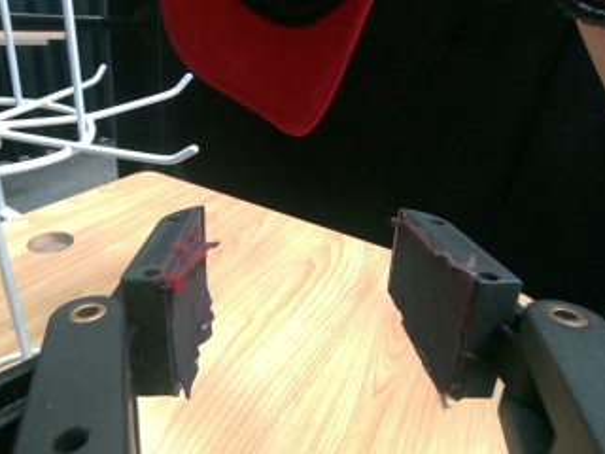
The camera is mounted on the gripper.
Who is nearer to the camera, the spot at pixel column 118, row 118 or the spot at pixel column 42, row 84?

spot at pixel column 118, row 118

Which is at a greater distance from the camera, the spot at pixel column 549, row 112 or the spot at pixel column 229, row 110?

spot at pixel column 229, row 110

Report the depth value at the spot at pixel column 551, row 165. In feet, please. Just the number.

3.7

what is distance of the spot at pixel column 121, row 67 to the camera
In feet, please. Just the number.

4.5

